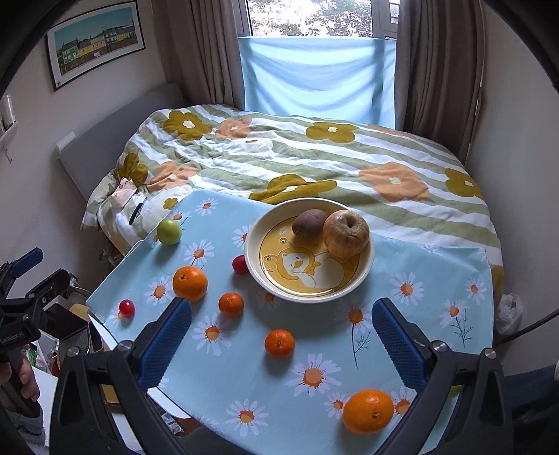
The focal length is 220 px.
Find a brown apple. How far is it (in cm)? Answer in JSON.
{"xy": [346, 232], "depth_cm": 28.8}
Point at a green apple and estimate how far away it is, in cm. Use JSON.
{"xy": [169, 231], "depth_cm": 37.2}
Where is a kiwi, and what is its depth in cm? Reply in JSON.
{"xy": [307, 225], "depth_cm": 34.0}
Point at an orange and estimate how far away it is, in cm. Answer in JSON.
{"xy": [369, 410], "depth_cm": 15.9}
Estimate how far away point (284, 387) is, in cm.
22.6
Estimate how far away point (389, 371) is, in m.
0.22
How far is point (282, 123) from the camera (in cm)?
108.0
